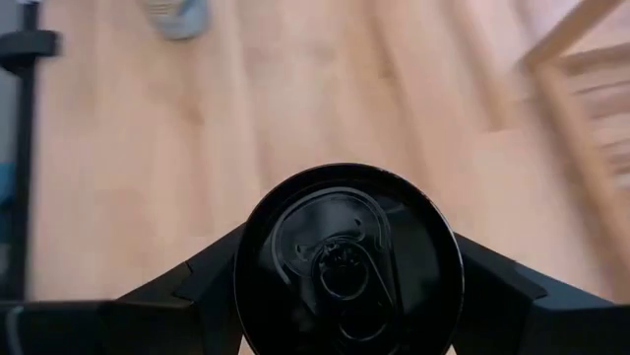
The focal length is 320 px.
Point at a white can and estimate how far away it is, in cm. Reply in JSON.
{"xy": [178, 16], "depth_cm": 28.7}
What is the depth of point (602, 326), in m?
0.045
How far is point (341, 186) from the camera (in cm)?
8.4
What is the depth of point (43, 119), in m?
0.293
